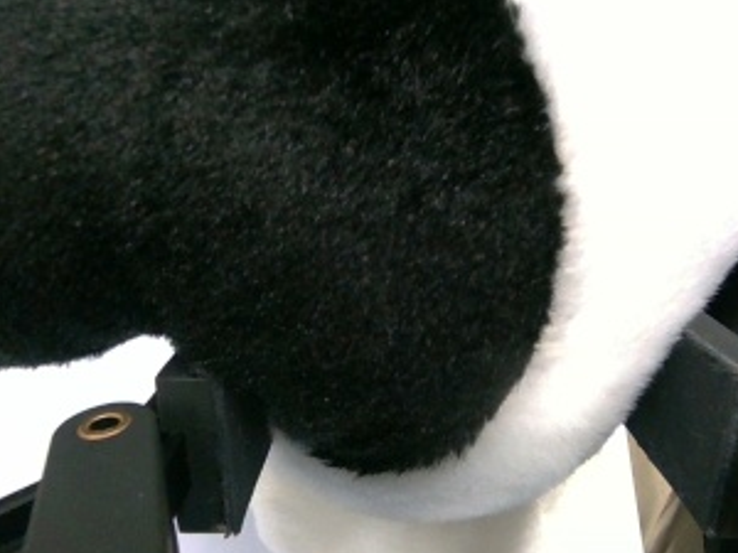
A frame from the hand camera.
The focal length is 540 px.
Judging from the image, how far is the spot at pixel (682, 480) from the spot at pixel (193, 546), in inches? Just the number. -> 8.0
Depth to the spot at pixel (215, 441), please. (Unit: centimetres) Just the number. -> 7.4
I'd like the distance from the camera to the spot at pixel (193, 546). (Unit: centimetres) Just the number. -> 22.1
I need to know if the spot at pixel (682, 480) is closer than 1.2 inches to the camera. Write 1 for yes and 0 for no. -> 0
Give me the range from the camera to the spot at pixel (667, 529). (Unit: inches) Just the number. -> 13.2
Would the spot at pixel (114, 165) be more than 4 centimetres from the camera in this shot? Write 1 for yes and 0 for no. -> 1
